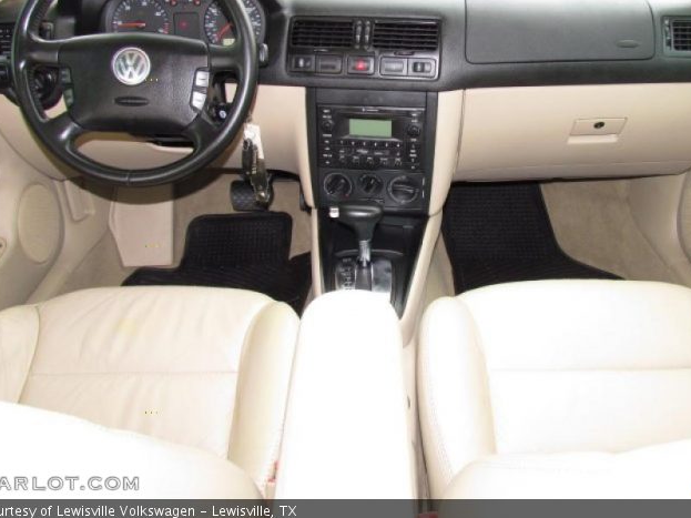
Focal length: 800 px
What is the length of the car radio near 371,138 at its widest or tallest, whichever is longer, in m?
0.19 m.
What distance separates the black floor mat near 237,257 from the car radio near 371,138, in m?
0.54 m.
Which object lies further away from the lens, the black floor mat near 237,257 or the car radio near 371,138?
The black floor mat.
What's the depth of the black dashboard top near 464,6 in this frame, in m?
1.38 m.
